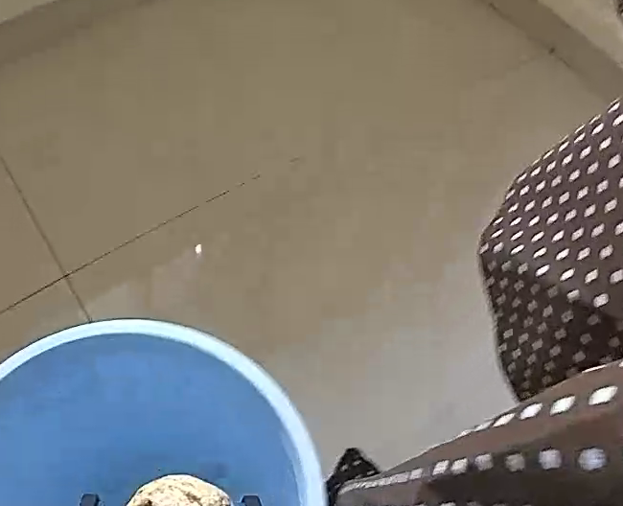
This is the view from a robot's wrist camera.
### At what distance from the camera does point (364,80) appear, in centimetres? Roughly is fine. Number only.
91

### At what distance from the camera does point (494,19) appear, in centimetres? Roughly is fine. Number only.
107

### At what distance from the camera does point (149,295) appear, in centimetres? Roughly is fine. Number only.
66

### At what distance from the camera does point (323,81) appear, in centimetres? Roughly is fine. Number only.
90

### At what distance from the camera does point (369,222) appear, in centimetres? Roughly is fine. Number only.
76

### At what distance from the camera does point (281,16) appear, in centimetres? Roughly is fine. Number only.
99

